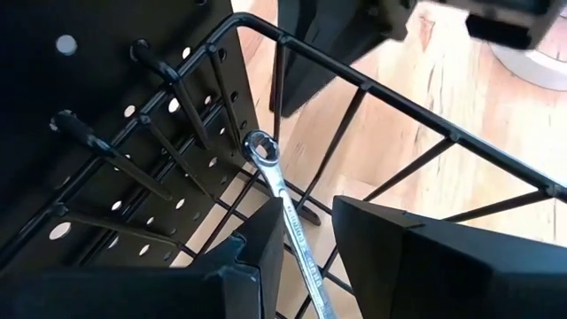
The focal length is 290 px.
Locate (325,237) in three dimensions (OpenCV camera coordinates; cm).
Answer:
(2.6, 5.0, 18.8)

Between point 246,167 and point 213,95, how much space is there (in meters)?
0.083

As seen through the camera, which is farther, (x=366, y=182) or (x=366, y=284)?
(x=366, y=182)

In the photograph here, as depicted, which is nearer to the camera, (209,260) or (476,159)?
(209,260)

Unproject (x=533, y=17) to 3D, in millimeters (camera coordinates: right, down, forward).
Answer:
(87, -51, 100)

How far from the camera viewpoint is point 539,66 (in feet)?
0.718

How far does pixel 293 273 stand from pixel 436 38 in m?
0.230

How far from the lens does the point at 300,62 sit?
0.476ft

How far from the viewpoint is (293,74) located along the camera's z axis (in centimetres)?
14.9

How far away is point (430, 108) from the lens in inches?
8.76

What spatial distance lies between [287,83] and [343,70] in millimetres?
56

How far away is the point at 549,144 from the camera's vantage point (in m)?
0.208

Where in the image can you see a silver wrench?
(288, 208)

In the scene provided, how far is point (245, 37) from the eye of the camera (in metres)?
0.256

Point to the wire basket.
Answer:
[461, 142]

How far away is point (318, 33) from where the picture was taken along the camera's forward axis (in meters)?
0.137

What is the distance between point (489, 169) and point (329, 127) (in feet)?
0.386

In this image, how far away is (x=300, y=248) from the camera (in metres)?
0.133

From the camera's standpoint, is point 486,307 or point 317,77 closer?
point 486,307
